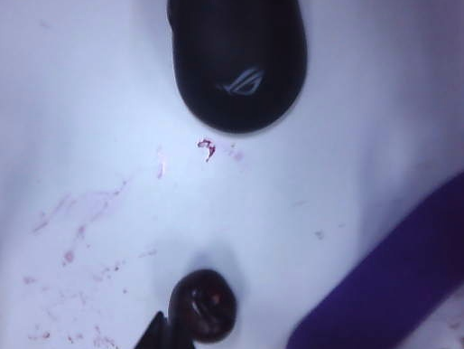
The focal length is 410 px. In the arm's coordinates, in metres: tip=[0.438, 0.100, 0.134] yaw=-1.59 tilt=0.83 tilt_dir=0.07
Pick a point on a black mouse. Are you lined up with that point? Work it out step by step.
Black mouse: at (234, 15)
Going straight down, the gripper lands at: (205, 295)
Error right in the picture ≈ 0.014 m
Error up in the picture ≈ 0.122 m
Picture right, in the arm's axes = (cos(yaw), sin(yaw)) = (cos(-1.59), sin(-1.59)) = (-0.019, -1.000)
Picture up, in the arm's axes = (-sin(yaw), cos(yaw)) = (1.000, -0.019)
Move = error right × picture right + error up × picture up = 0.014 × (-0.019, -1.000) + 0.122 × (1.000, -0.019) = (0.122, -0.016) m
Goal = tip + move = (0.438, 0.100) + (0.122, -0.016) = (0.560, 0.084) m
Length of the move = √(0.122² + (-0.016)²) = 0.123 m
Lined up (within 0.02 m)? 0.123 ≥ 0.02, so no
